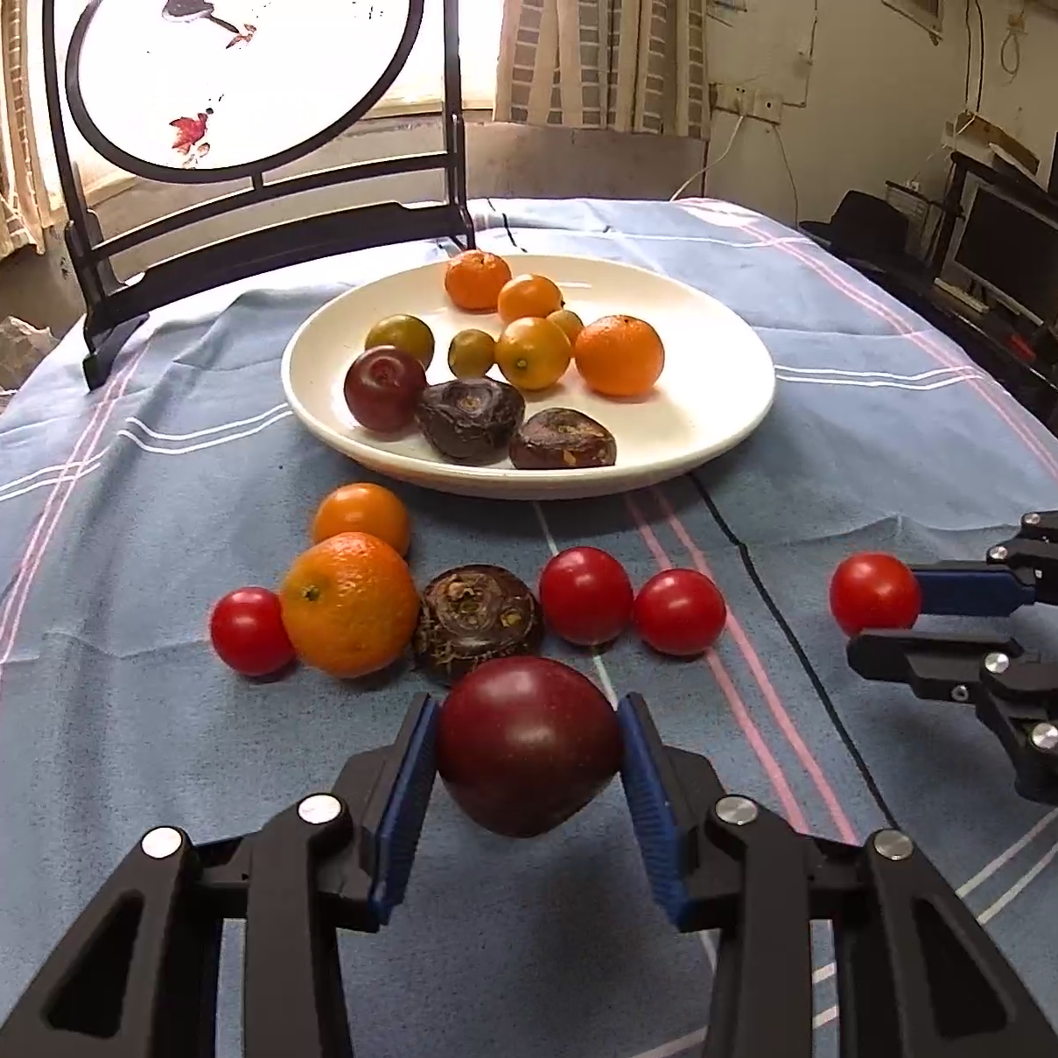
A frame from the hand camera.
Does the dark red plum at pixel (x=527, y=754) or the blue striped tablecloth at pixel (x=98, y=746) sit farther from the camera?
The blue striped tablecloth
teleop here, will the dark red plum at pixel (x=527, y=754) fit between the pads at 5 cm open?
Yes
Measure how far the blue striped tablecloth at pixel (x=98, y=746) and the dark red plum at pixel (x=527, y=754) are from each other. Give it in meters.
0.156 m
